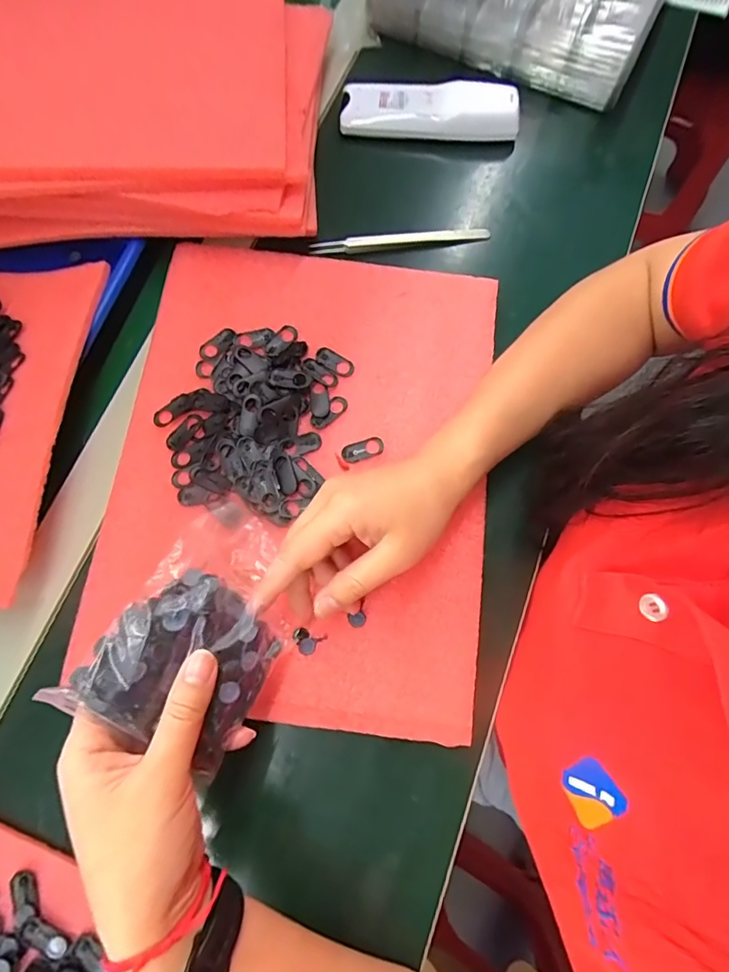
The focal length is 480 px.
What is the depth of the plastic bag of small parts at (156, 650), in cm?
26.3
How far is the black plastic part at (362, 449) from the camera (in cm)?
35.4
